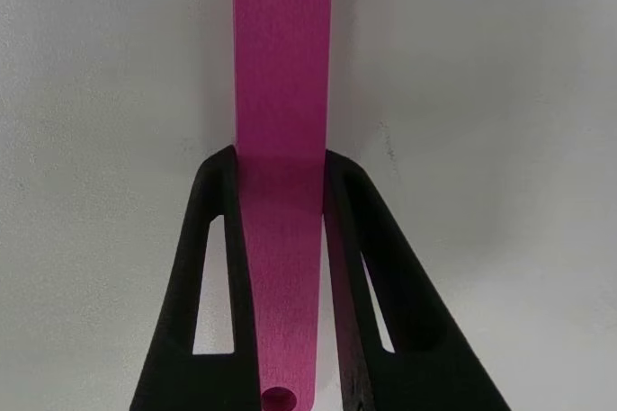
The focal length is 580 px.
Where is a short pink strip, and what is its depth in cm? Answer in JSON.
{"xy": [281, 55], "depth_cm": 10.2}
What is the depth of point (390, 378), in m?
0.07
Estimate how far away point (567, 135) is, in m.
0.12
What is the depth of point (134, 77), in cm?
11.8
